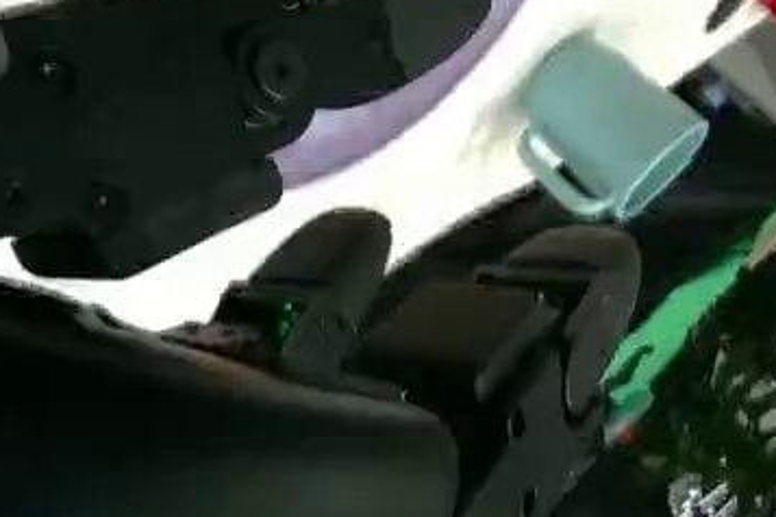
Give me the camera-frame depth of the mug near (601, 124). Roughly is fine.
500 mm
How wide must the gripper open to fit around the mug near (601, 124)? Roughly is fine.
111 mm
